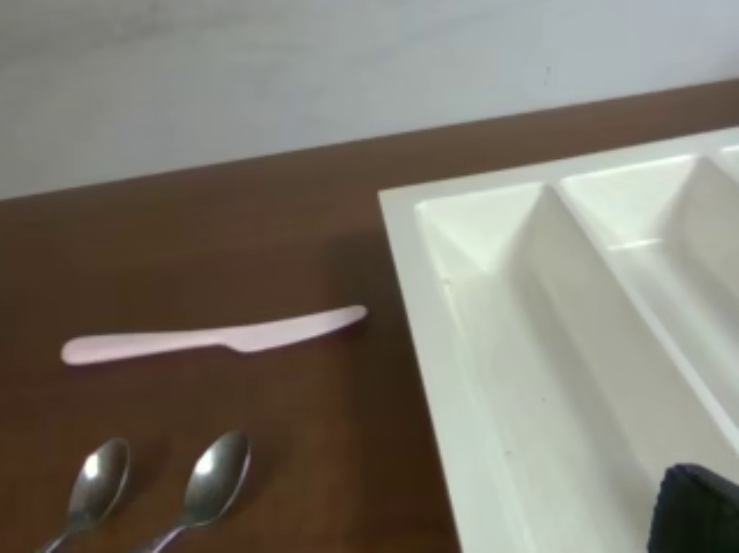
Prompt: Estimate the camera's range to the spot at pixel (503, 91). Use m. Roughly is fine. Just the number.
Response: 0.61

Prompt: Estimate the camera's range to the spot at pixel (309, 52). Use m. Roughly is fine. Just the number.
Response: 0.58

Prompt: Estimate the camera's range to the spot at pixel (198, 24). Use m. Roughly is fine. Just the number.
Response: 0.57

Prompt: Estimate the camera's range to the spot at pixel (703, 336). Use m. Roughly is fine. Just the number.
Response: 0.37

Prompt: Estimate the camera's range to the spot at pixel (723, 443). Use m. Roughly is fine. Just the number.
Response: 0.25

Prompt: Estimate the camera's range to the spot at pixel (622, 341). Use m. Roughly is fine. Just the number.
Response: 0.33

